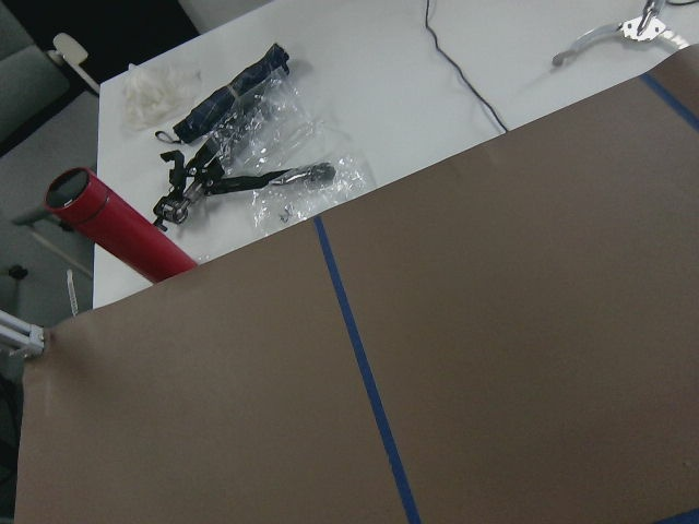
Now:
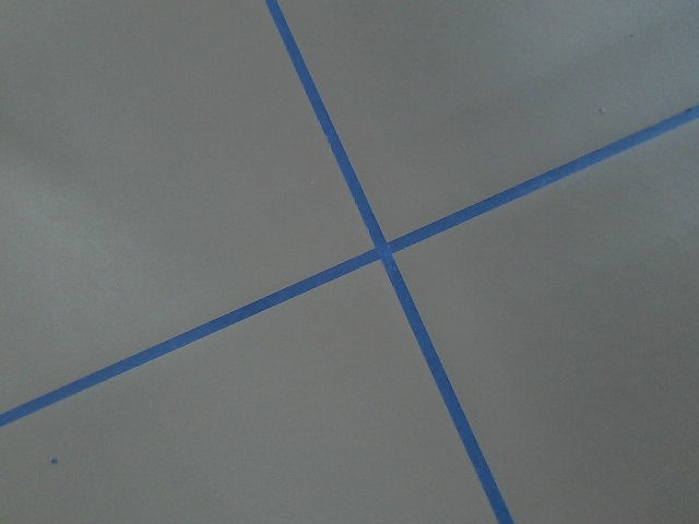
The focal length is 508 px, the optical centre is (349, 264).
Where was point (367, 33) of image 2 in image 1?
[432, 353]
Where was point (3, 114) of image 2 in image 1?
[113, 398]
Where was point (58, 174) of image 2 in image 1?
[144, 464]
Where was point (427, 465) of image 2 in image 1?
out of view
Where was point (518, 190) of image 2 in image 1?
out of view
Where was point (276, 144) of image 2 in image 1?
[339, 461]
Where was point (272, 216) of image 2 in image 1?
out of view
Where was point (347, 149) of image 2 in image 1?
[407, 475]
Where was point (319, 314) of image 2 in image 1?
out of view
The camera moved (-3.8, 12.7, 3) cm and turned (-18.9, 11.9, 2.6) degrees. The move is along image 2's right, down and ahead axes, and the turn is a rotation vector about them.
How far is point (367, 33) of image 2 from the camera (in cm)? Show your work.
Match in image 1: (432, 353)
Lens distortion: small
Corrected for the turn = (432, 353) rotated by (18.9, -11.9, -2.6) degrees = (325, 182)
Parallax in y = 182 − 33 = 149 px
Pixels from centre = 182 − 264 = -82 px
Depth = (focal length × move down − pixels from centre × move ahead) ÷ parallax = (508 × 12.7 − (-82) × 3) ÷ 149 = (6451.6 − (-246)) ÷ 149 = 6697.6 ÷ 149 = 45.0 cm
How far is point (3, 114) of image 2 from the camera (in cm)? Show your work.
Match in image 1: (113, 398)
Lens distortion: small
Corrected for the turn = (113, 398) rotated by (18.9, -11.9, -2.6) degrees = (-16, 247)
Parallax in y = 247 − 114 = 133 px
Pixels from centre = 247 − 264 = -17 px
Depth = (focal length × move down − pixels from centre × move ahead) ÷ parallax = (508 × 12.7 − (-17) × 3) ÷ 133 = (6451.6 − (-51)) ÷ 133 = 6502.6 ÷ 133 = 48.9 cm
